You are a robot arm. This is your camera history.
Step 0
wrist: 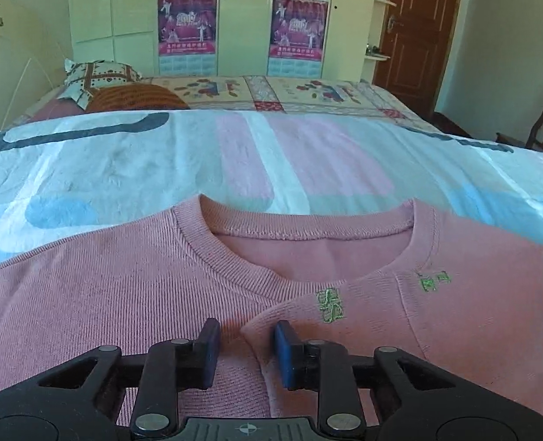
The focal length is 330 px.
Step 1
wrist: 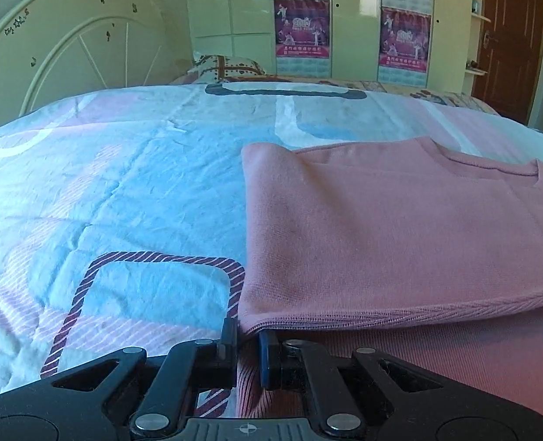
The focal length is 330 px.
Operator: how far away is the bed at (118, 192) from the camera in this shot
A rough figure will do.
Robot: approximately 26 cm
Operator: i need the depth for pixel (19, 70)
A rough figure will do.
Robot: approximately 62 cm
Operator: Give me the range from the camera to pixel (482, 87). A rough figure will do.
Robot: approximately 252 cm
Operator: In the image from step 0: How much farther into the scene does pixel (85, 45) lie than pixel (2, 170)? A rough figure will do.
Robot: approximately 148 cm
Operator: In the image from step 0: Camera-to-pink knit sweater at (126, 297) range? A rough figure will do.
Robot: approximately 16 cm
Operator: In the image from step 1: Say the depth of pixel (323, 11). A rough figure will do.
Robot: approximately 195 cm
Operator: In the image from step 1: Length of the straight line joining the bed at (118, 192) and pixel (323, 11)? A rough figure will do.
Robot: approximately 229 cm
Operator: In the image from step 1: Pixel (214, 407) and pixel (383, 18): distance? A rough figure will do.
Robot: approximately 254 cm
